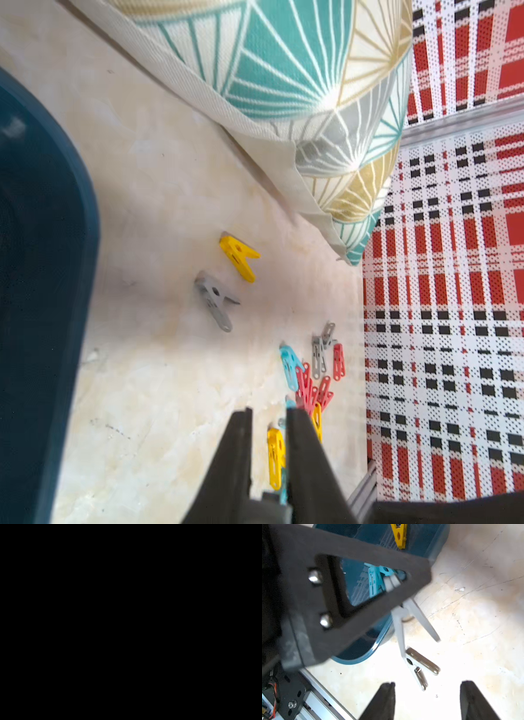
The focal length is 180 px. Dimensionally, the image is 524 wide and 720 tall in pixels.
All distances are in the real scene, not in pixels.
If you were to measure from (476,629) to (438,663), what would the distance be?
7.0cm

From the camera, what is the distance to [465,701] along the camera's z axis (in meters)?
0.087

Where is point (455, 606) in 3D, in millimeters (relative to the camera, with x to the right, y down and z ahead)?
(87, -20, 232)

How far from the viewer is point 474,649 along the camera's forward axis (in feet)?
0.735

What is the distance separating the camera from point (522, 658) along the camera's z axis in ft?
0.655

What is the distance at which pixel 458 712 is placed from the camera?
23.7cm

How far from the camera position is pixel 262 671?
87 mm

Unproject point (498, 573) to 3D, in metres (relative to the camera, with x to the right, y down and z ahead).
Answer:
(0.138, -0.059, 0.205)

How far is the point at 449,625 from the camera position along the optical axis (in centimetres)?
23.6

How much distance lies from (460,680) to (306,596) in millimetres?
212

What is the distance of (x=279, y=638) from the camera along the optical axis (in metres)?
0.096

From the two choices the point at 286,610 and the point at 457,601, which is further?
the point at 457,601

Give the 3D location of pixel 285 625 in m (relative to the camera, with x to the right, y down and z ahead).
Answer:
(-0.049, 0.000, 0.094)

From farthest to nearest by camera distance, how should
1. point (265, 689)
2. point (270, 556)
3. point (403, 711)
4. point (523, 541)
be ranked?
point (265, 689) > point (403, 711) > point (523, 541) > point (270, 556)

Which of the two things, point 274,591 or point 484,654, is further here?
point 484,654

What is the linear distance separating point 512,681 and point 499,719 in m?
0.179

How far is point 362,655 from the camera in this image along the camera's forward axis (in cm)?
22.3

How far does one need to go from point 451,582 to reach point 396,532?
0.350 feet

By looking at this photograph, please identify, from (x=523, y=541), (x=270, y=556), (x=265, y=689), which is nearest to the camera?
(x=270, y=556)

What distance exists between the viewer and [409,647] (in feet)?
0.867

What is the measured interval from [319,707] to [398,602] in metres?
0.291

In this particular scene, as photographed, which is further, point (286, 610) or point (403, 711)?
point (403, 711)

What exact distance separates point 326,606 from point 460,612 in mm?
183
